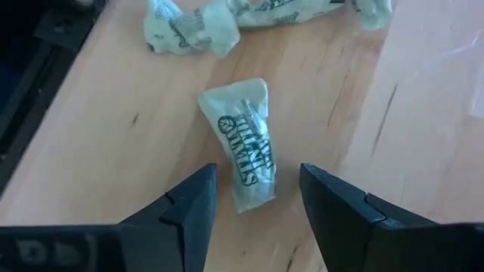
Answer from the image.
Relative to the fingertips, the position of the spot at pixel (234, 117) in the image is higher.
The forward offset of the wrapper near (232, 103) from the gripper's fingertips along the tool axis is 1.3 centimetres.
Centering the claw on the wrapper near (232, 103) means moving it 1.4 centimetres left and 3.0 centimetres up.
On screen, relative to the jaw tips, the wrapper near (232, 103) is higher.
